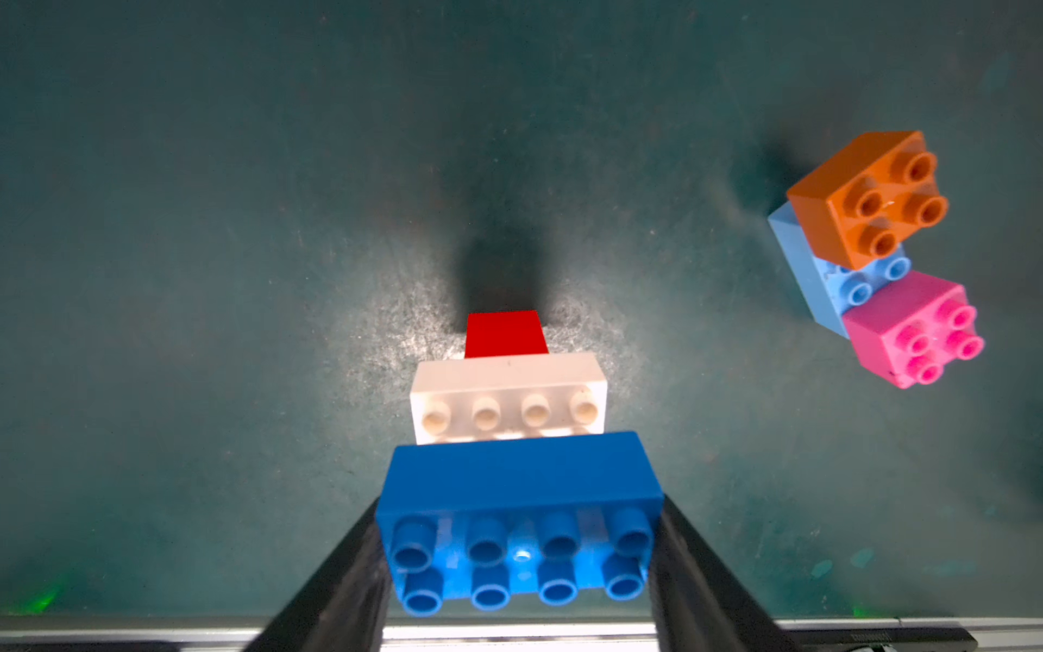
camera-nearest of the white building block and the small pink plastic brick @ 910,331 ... The white building block.
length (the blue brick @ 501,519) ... 6cm.
